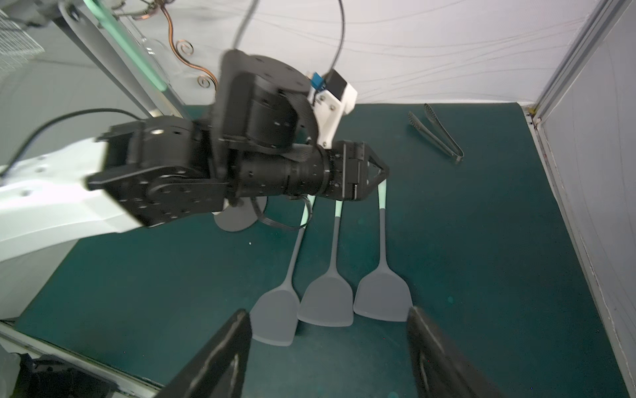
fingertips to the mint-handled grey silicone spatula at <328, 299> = 331 mm.
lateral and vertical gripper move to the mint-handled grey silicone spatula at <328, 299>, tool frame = 2 mm to the right, 250 mm down.
